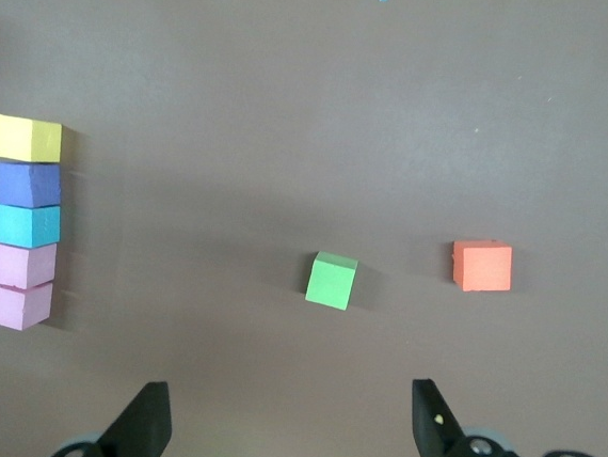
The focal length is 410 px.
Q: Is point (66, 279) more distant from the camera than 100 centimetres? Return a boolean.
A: false
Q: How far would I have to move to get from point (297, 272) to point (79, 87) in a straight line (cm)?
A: 43.9 centimetres
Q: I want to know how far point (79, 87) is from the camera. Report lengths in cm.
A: 64.5 centimetres
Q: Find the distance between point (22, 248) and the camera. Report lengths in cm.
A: 63.2 centimetres
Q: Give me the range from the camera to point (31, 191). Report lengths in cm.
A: 61.9 centimetres
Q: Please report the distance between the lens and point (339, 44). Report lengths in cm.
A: 57.9 centimetres
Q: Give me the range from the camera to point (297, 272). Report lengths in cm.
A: 63.6 centimetres
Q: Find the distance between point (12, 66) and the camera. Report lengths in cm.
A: 65.6 centimetres
